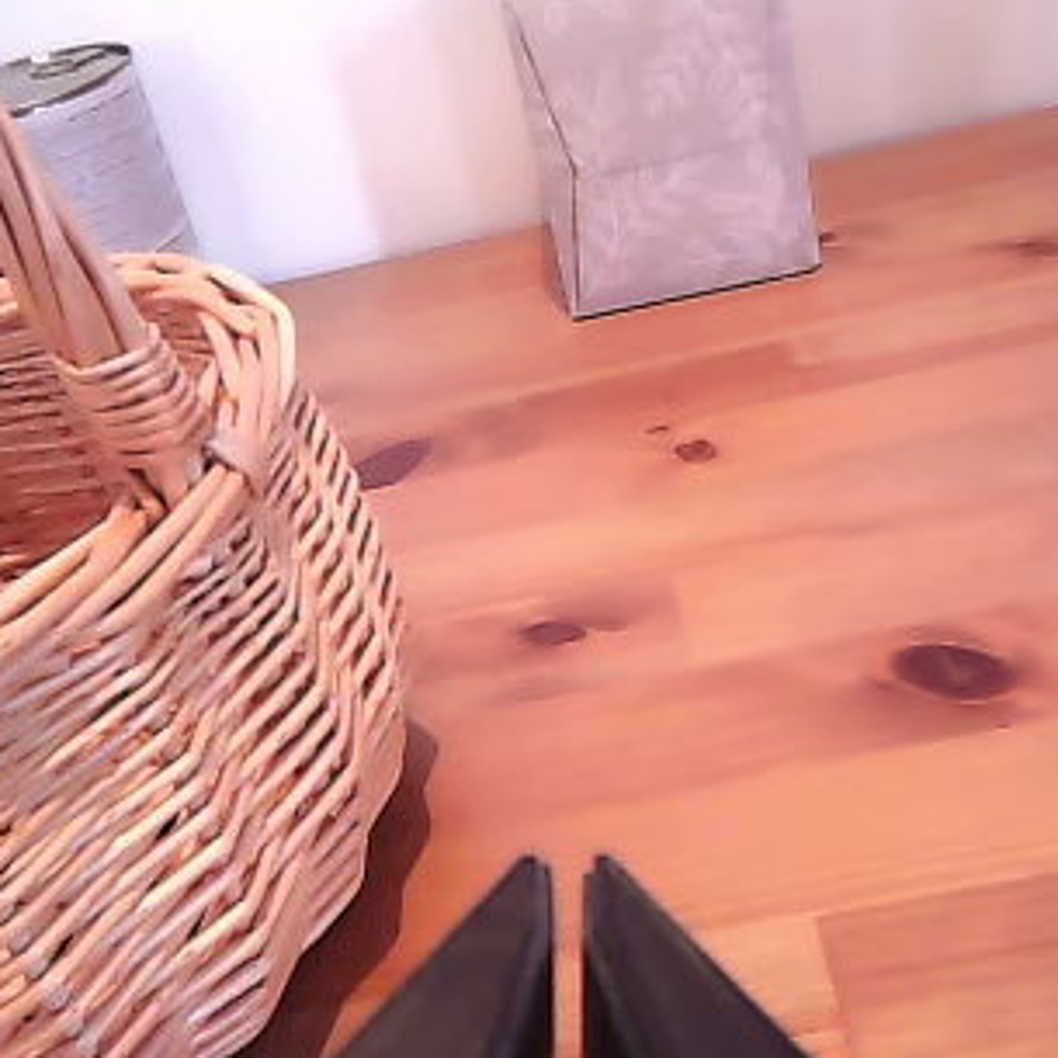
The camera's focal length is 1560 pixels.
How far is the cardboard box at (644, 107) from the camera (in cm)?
55.3
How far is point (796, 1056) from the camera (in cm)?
9.6
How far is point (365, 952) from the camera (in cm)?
33.6
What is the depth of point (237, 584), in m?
0.27
